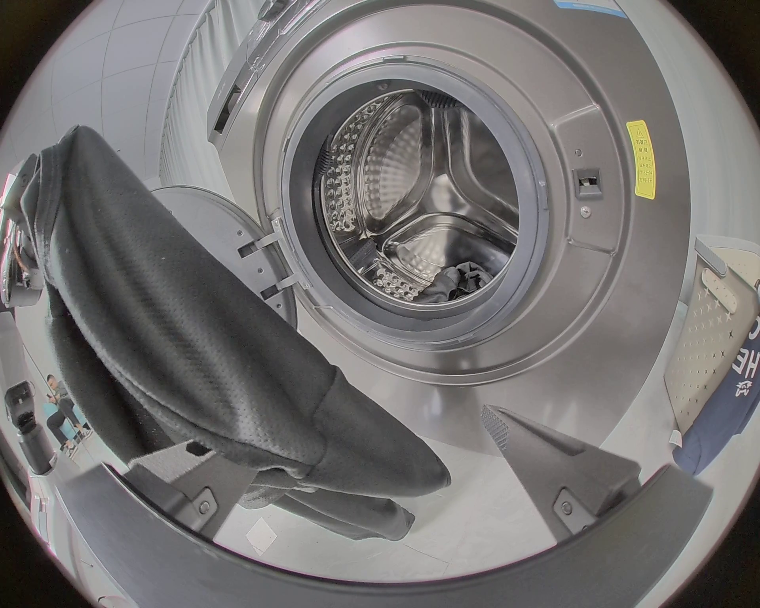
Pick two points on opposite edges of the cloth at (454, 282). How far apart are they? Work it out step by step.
Real size ~ 15.1 cm
Endpoints: (418, 295), (486, 271)
Apparent size = sqrt((486 - 418)**2 + (295 - 271)**2) = 72 px
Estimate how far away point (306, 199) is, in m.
0.280
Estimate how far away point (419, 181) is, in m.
0.412
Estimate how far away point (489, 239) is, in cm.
41.8
